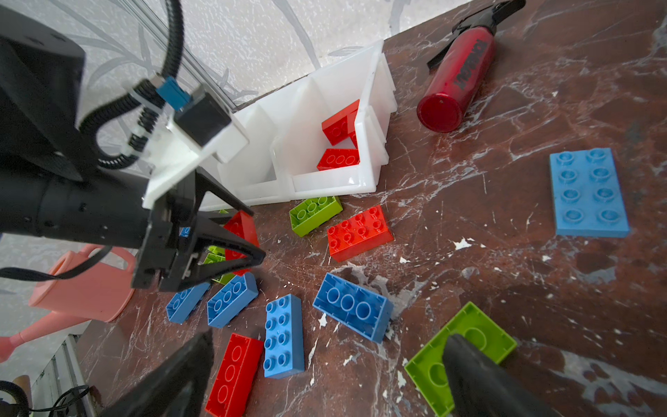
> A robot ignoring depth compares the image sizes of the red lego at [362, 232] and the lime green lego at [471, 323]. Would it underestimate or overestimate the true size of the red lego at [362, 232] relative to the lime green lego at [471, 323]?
underestimate
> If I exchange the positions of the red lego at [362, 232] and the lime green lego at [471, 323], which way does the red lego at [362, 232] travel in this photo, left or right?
right
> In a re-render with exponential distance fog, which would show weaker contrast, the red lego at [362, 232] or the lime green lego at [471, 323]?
the red lego
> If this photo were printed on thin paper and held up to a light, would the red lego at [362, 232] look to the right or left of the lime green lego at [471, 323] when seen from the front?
left
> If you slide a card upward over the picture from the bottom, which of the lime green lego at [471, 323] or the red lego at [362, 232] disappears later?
the red lego
